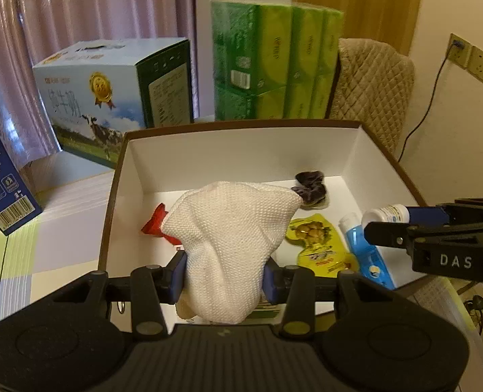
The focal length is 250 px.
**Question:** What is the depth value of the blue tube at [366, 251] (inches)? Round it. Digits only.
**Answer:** 12

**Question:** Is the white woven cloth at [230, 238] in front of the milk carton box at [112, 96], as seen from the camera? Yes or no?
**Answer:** Yes

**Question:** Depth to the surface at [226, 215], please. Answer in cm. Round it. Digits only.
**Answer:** 13

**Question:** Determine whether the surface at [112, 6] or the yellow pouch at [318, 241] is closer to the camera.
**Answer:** yellow pouch at [318, 241]

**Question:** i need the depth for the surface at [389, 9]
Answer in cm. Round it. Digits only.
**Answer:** 47

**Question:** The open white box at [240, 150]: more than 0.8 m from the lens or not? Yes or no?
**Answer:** No

